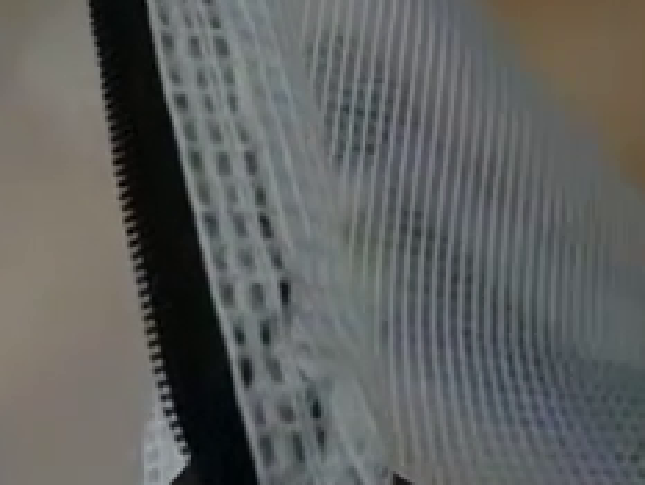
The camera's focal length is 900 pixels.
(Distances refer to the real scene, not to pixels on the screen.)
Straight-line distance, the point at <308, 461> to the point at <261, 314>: 1.5 cm.
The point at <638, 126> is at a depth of 28.9 cm.
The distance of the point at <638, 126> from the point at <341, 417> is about 22.9 cm.
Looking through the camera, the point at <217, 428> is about 8.6 cm away.
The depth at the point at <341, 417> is 8.5 cm.
